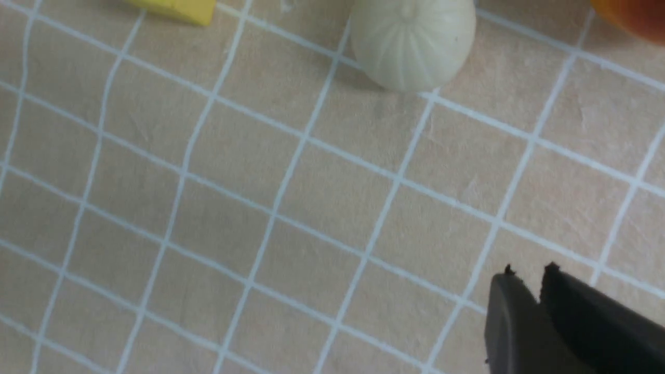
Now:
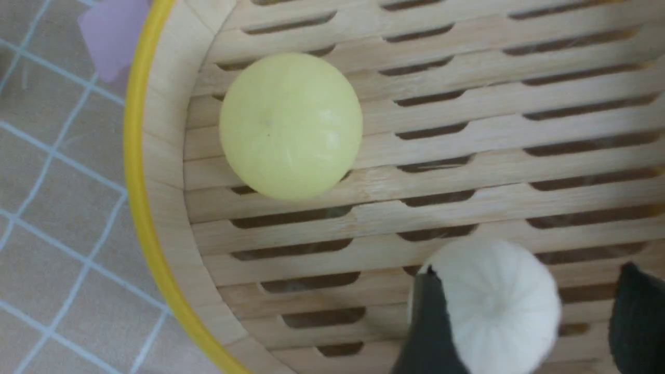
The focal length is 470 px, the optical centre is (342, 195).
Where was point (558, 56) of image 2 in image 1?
out of view
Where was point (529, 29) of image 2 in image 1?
out of view
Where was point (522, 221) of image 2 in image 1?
out of view
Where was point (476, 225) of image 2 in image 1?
out of view
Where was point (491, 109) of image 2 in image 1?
out of view
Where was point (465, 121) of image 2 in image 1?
out of view
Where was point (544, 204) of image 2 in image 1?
out of view
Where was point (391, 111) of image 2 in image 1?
out of view
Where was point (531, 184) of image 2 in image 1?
out of view
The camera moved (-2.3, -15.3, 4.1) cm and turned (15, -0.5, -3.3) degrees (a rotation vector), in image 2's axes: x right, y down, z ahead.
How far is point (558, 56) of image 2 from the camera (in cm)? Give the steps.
In image 1: out of view, so can't triangulate
Depth ≈ 17.7 cm
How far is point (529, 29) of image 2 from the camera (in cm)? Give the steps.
In image 1: out of view, so can't triangulate
Depth ≈ 18.0 cm
